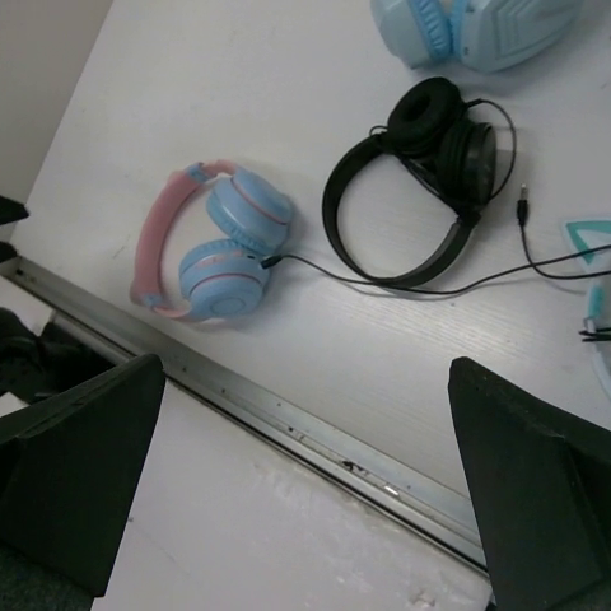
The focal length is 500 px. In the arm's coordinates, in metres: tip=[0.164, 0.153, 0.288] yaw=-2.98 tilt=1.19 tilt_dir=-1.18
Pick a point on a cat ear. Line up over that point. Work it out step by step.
Cat ear: at (584, 234)
Going straight down, the gripper lands at: (497, 409)
Offset right in the image ≈ 0.075 m
Offset up in the image ≈ 0.119 m
Image right, in the arm's axes = (cos(yaw), sin(yaw)) = (cos(-2.98), sin(-2.98)) = (-0.987, -0.161)
Image up, in the arm's axes = (-sin(yaw), cos(yaw)) = (0.161, -0.987)
Move = offset right × image right + offset up × image up = 0.075 × (-0.987, -0.161) + 0.119 × (0.161, -0.987) = (-0.055, -0.130) m
Goal = tip + move = (0.164, 0.153) + (-0.055, -0.130) = (0.109, 0.023) m
Length of the move = √((-0.055)² + (-0.130)²) = 0.141 m
Lined up before the move (within 0.02 m)? 0.141 ≥ 0.02, so no
